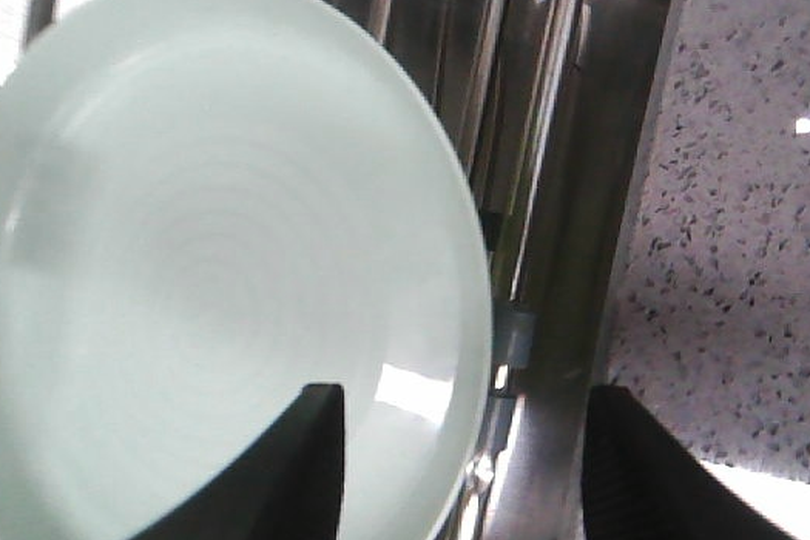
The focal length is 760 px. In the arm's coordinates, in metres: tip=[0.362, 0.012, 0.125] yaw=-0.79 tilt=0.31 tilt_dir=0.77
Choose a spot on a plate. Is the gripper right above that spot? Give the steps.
Plate: pixel (229, 219)
Spot straight below the gripper: (463, 351)
Offset right in the picture ~ -0.067 m
Offset up in the picture ~ 0.030 m
Picture right, in the arm's axes = (cos(yaw), sin(yaw)) = (cos(-0.79), sin(-0.79)) = (0.704, -0.710)
Picture up, in the arm's axes = (-sin(yaw), cos(yaw)) = (0.710, 0.704)
Move = offset right * picture right + offset up * picture up = -0.067 * (0.704, -0.710) + 0.030 * (0.710, 0.704) = (-0.026, 0.069) m
Target = tip + move = (0.362, 0.012) + (-0.026, 0.069) = (0.336, 0.081) m
Length of the move = sqrt((-0.026)**2 + 0.069**2) = 0.074 m
Lined up (within 0.02 m)? 0.074 >= 0.02, so no
